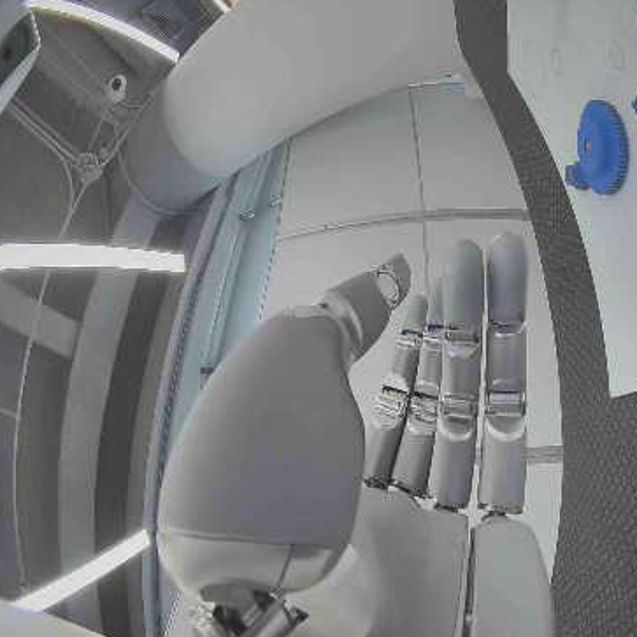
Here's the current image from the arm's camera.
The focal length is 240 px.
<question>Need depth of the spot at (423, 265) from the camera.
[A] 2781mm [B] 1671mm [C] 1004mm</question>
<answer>[C]</answer>
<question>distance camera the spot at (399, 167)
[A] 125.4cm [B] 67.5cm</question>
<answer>[A]</answer>
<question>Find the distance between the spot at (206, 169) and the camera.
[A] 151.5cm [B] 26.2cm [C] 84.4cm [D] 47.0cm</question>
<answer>[A]</answer>
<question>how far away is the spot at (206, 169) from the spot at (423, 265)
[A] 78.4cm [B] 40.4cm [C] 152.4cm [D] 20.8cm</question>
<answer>[C]</answer>
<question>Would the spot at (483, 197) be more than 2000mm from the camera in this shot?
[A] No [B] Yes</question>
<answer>[A]</answer>
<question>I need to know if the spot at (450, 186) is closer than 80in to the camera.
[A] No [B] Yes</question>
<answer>[B]</answer>
